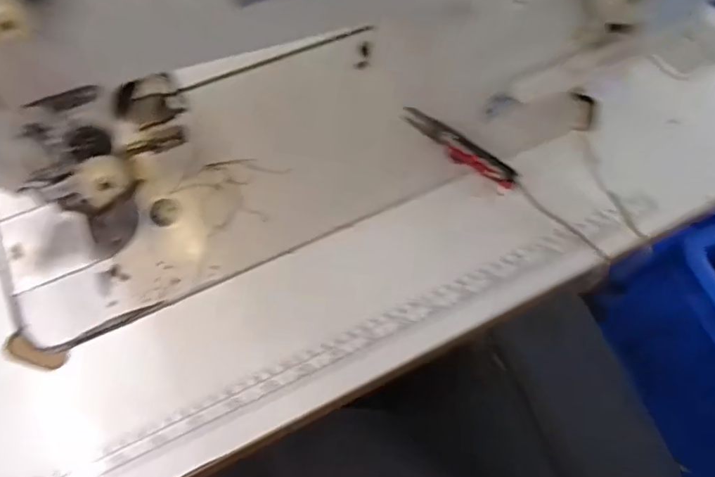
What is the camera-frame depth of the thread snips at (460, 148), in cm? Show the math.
Edges: (403, 109), (515, 185)
Real span parallel to the image plane ≈ 11.0 cm
Span in pixels = √((515 − 403)² + (185 − 109)²) = 135 px
Focal length ≈ 510 px
Distance from the camera = focal length × real span ÷ span in pixels = 510 × 11.0 ÷ 135 = 41.6 cm
